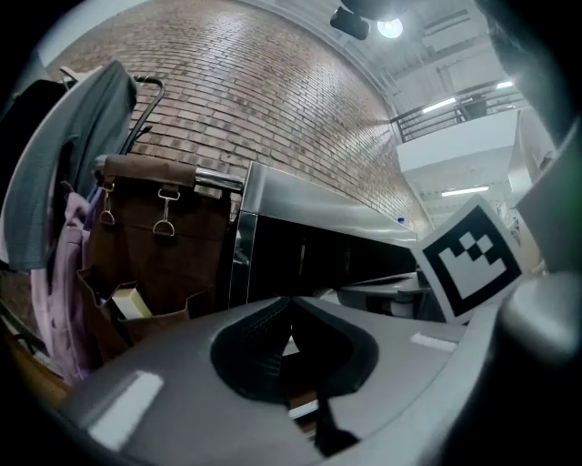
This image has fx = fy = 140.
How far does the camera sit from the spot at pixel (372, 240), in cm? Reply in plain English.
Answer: In this image, the depth of the spot at pixel (372, 240) is roughly 31.6 cm.
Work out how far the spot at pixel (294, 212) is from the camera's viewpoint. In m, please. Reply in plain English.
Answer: In this image, the depth of the spot at pixel (294, 212) is roughly 0.212 m.
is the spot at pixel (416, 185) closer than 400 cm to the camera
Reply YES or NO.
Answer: YES
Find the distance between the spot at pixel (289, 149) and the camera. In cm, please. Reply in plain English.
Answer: The estimated depth of the spot at pixel (289, 149) from the camera is 77.2 cm.
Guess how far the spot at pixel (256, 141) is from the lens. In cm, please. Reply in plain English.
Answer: In this image, the depth of the spot at pixel (256, 141) is roughly 66.3 cm.
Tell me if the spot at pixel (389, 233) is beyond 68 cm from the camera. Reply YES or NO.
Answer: NO
